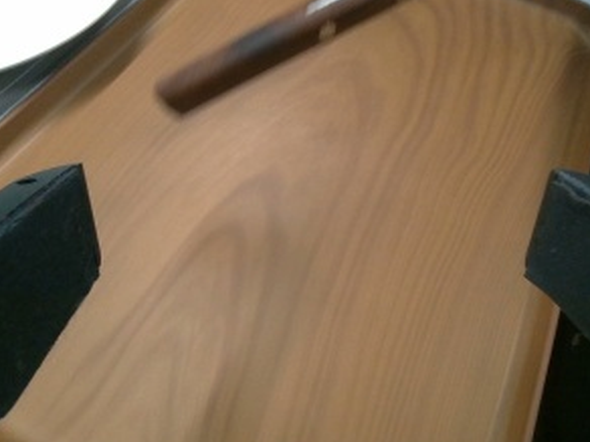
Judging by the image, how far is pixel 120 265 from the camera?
18.9 cm

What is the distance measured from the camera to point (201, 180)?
21.3 cm

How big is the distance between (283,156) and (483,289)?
0.374 ft

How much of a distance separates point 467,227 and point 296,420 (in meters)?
0.121

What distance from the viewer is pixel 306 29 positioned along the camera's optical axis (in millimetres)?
136

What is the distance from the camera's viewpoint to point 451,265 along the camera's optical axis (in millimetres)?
204

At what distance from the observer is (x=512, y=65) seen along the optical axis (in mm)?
272

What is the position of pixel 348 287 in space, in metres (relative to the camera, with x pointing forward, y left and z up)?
(0.194, -0.023, -0.029)

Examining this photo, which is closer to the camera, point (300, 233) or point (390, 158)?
point (300, 233)

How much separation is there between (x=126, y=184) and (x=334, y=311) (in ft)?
0.375

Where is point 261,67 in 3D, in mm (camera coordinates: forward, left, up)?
(141, 11, 49)

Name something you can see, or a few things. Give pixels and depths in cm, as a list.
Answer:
- spoon handle (289,41): 13.7 cm

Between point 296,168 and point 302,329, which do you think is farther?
point 296,168

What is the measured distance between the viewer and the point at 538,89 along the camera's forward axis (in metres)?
0.264

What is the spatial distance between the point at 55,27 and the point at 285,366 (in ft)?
0.685

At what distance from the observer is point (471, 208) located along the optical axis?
220 mm

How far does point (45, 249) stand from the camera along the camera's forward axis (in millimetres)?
70

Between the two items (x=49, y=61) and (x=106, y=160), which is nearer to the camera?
(x=106, y=160)
